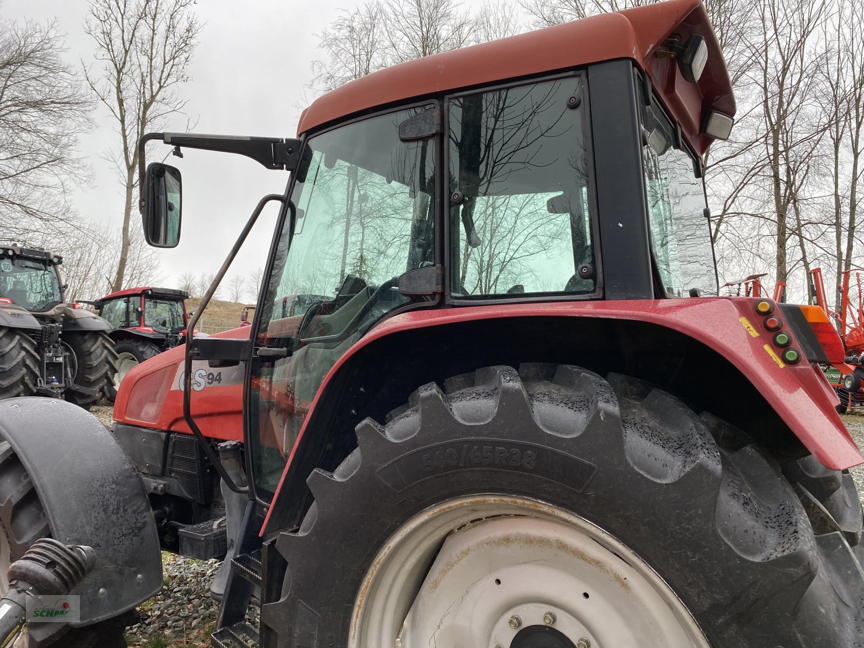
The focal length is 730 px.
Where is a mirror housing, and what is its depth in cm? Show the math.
Location: (162, 205)
Opposite edges: (161, 162), (162, 246)
Apparent span = sqrt((162 - 161)^2 + (246 - 162)^2) = 84 px
Real span ≈ 33.0 cm
Distance = focal length * real span / apparent span = 730 * 33.0 / 84 = 286.8 cm
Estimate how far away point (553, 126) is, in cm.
233.4
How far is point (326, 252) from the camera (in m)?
2.768
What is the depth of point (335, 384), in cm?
243.0
